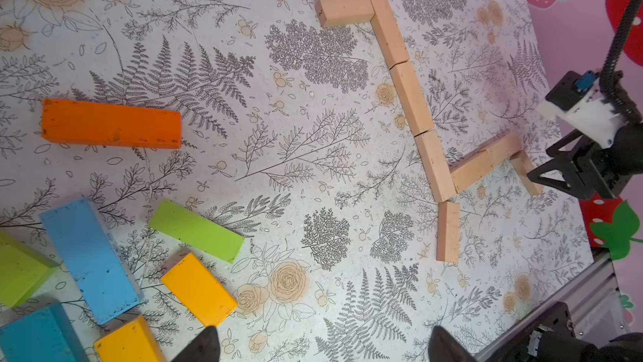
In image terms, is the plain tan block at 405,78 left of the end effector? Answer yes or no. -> No.
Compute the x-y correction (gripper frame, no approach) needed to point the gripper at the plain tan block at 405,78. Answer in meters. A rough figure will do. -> Right 0.10 m and up 0.06 m.
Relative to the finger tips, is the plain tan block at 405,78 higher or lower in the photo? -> Higher.
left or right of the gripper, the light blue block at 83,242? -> Left.
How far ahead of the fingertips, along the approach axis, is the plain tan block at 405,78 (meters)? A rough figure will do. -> 0.30 m.
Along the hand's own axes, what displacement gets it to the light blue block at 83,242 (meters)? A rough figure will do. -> Left 0.18 m, down 0.03 m and forward 0.09 m.
